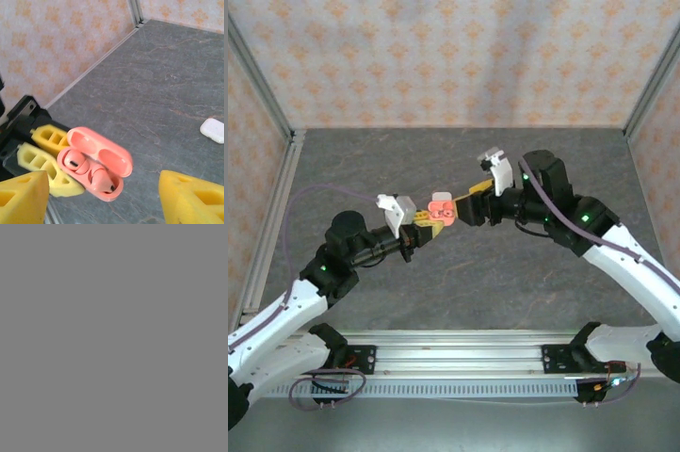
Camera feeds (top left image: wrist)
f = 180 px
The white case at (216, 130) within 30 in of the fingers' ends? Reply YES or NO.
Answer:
YES
